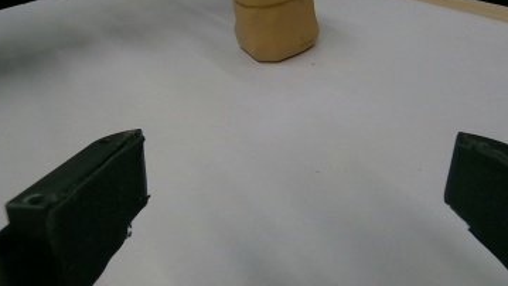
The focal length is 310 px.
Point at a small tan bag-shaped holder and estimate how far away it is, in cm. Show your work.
Position in the image: (273, 6)
Opposite edges: (236, 18), (313, 7)
Size in the image = √((313 − 236)² + (18 − 7)²) = 78 px
True size ≈ 7.3 cm
Distance from the camera = focal length × true size / size in the image = 310 × 7.3 / 78 = 29.0 cm
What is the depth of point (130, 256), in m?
0.17
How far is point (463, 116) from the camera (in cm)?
22.3
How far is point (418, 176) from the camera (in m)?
0.19
